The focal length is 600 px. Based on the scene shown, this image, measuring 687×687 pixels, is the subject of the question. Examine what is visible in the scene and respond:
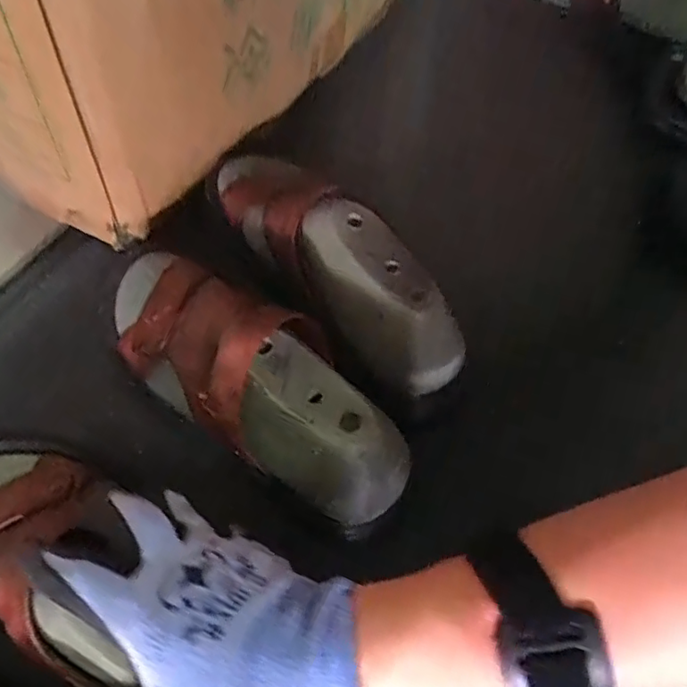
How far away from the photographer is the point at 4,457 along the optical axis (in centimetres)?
40.6

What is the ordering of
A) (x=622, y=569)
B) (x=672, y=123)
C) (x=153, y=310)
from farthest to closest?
(x=672, y=123) > (x=153, y=310) > (x=622, y=569)

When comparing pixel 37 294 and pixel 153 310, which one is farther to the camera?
pixel 37 294

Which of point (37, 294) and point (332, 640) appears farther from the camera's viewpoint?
point (37, 294)

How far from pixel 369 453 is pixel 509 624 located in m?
0.130

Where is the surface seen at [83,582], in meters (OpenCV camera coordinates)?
(-0.112, 0.103, 0.258)

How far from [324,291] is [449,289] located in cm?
43.6

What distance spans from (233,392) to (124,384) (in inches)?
7.34

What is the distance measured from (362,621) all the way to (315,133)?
67.2 centimetres

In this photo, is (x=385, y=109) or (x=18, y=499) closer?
(x=18, y=499)

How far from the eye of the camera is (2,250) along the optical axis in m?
0.548

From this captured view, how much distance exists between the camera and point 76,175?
0.491 meters

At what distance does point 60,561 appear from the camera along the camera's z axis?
26.6 centimetres

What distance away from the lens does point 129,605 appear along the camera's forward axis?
0.812 feet

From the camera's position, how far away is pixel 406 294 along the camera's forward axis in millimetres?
366

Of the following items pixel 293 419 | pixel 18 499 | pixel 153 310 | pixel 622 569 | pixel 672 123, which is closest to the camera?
pixel 622 569

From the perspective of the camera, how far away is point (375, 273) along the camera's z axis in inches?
14.83

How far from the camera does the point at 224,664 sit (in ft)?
0.739

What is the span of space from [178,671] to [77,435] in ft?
0.955

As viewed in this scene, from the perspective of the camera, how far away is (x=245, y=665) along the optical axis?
0.224m

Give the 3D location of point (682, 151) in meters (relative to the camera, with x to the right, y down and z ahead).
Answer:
(0.353, -0.200, 0.623)

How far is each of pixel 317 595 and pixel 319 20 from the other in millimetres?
492

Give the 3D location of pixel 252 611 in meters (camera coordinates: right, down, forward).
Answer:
(-0.036, 0.108, 0.241)
